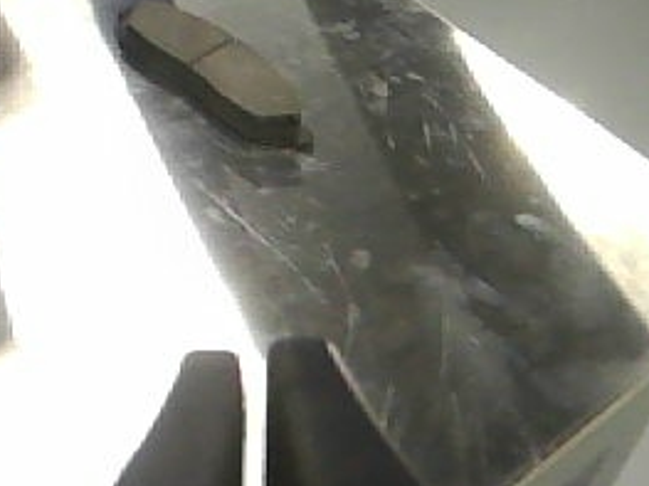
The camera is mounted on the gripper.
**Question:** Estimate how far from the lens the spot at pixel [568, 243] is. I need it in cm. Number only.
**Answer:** 51.9

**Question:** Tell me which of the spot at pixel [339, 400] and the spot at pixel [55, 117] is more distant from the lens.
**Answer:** spot at pixel [55, 117]

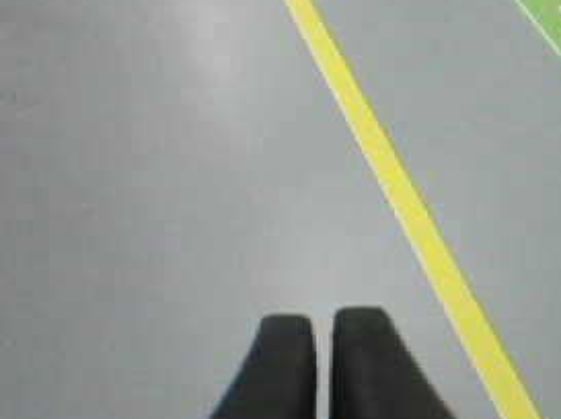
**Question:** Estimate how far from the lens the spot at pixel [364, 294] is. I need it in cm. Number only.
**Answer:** 147.5

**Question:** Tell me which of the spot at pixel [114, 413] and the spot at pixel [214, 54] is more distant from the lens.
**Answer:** spot at pixel [214, 54]

